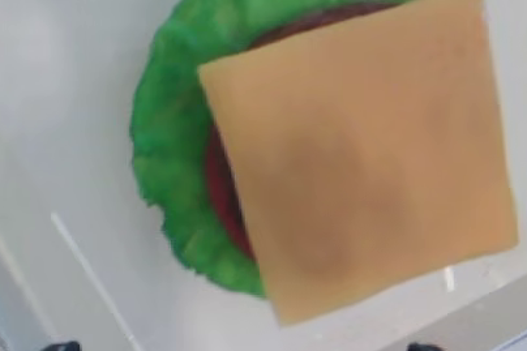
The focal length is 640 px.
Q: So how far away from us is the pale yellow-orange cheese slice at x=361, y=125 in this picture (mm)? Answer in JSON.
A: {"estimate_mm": 184}
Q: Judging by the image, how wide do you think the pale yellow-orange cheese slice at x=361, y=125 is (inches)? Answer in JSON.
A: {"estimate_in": 3.3}
